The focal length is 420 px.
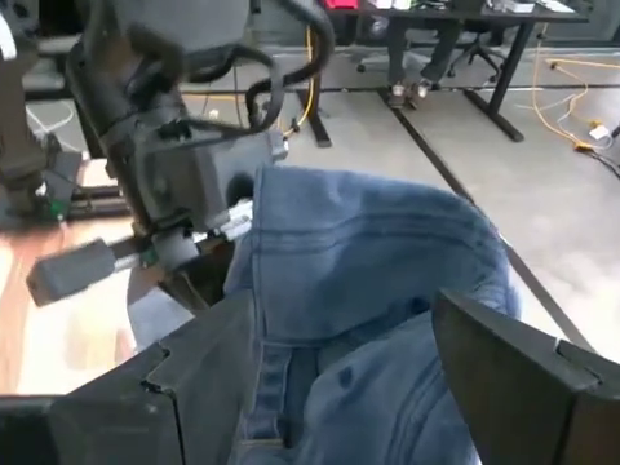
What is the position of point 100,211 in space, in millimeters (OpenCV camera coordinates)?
(-373, -38, 744)

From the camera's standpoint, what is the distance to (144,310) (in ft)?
1.196

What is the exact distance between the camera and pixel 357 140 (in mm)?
2745

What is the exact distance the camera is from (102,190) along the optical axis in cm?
78.0

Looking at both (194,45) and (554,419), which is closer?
(554,419)

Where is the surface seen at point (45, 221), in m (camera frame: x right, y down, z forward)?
(-0.454, -0.019, 0.717)

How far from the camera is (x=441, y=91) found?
3.435 metres

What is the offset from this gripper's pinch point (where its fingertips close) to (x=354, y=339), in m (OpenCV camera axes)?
(0.011, 0.033, 0.094)

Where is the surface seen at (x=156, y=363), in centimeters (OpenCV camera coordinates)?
(-2.4, 2.1, 6.7)

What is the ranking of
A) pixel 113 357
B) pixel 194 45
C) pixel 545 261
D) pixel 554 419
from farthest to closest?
pixel 545 261 → pixel 113 357 → pixel 194 45 → pixel 554 419

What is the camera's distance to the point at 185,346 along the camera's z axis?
73 millimetres

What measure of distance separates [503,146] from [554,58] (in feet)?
6.697

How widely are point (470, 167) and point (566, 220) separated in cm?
62.1

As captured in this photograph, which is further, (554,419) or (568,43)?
(568,43)

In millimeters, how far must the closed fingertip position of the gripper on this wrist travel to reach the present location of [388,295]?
93

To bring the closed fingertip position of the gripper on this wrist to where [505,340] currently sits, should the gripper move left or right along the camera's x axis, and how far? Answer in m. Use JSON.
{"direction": "right", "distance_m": 0.024}

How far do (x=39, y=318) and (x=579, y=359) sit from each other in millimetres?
678

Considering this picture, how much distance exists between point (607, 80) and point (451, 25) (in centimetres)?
212.5

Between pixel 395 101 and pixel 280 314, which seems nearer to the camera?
pixel 280 314

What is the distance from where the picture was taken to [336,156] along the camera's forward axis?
8.459 ft

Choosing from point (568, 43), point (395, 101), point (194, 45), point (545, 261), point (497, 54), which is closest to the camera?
point (194, 45)

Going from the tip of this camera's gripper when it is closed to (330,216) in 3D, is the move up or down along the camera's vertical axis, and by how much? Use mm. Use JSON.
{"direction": "up", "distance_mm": 26}

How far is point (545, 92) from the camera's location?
3515 millimetres

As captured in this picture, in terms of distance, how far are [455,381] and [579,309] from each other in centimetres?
210.6

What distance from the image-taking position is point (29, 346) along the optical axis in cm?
55.2

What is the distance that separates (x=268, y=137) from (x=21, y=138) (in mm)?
546

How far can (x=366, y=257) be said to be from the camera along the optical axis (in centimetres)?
19.6
